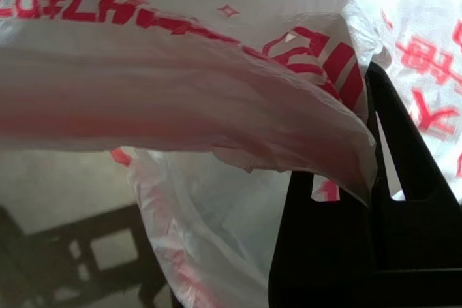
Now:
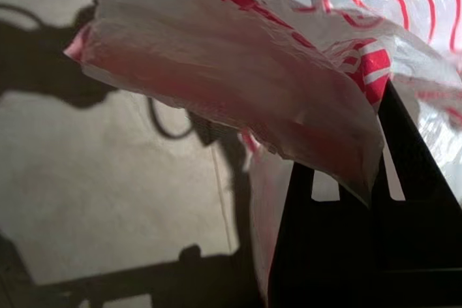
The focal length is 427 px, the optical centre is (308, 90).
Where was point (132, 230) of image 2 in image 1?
[103, 179]
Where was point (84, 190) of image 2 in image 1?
[52, 151]
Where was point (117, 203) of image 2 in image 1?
[84, 158]
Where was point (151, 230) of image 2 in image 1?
[120, 177]
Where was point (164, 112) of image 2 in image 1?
hidden
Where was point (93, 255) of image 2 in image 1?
[74, 205]
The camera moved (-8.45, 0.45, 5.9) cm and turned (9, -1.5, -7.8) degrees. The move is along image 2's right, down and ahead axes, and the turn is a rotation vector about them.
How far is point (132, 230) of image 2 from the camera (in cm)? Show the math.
Match in image 1: (103, 179)
Lens distortion: small
Without the rotation = (103, 179) rotated by (-9, 1.5, 7.8) degrees = (93, 221)
Shift in x = 93 - 132 = -39 px
Pixels from centre = 93 - 308 = -215 px
Depth = (focal length * move right - pixels from centre * move ahead) / shift = (427 * (-8.45) - (-215) * 5.9) / (-39) = (-3608.15 - (-1268.5)) / (-39) = -2339.65 / (-39) = 60.0 cm
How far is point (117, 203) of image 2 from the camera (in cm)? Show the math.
Match in image 1: (84, 158)
Lens distortion: small
Without the rotation = (84, 158) rotated by (-9, 1.5, 7.8) degrees = (79, 196)
Shift in x = 79 - 117 = -38 px
Pixels from centre = 79 - 308 = -229 px
Depth = (focal length * move right - pixels from centre * move ahead) / shift = (427 * (-8.45) - (-229) * 5.9) / (-38) = (-3608.15 - (-1351.1)) / (-38) = -2257.05 / (-38) = 59.4 cm
